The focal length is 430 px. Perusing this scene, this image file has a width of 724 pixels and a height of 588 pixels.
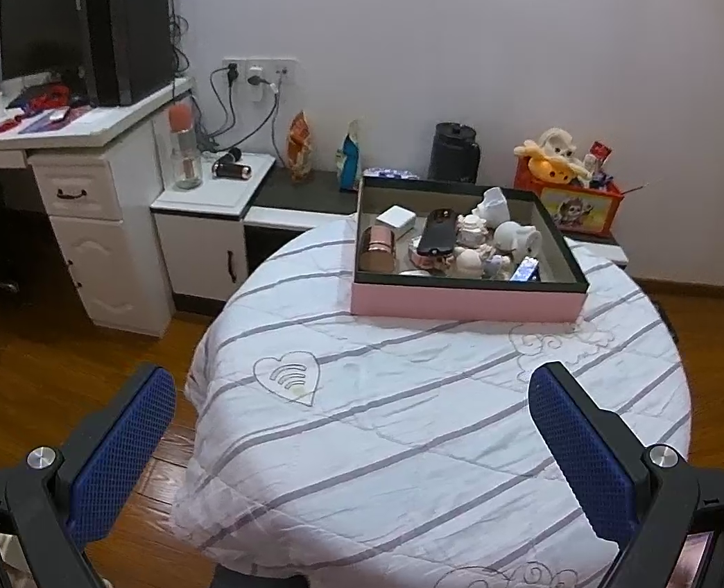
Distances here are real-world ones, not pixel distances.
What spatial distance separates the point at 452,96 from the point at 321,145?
476 millimetres

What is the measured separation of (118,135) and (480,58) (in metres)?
1.099

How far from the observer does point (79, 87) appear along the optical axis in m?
1.090

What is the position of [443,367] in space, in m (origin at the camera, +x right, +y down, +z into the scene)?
(0.085, 0.078, 0.437)

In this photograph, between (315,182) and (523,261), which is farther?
(315,182)

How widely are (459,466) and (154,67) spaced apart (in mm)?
1313

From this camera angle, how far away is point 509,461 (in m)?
0.352

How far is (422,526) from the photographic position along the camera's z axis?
0.307m

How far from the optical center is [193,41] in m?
1.178

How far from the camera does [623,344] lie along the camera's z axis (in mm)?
462

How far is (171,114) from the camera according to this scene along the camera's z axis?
41.60 inches

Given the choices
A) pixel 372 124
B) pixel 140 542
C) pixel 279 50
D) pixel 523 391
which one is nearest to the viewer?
pixel 523 391

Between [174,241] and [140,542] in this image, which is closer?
[140,542]

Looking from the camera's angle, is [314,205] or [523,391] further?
[314,205]

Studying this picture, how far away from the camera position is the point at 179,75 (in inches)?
49.24

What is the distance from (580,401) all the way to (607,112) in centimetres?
150.3

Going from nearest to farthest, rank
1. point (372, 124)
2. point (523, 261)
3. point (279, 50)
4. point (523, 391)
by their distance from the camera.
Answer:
point (523, 391), point (523, 261), point (279, 50), point (372, 124)

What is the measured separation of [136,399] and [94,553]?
1.131 metres

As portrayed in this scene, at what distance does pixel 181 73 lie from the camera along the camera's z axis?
125.0 cm

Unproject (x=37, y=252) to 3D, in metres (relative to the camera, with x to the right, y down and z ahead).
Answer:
(-1.537, -0.146, 1.594)

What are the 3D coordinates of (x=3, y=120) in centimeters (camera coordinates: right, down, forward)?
(-120.7, -53.5, 96.3)

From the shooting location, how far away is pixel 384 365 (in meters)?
0.434

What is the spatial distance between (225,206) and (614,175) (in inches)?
53.41
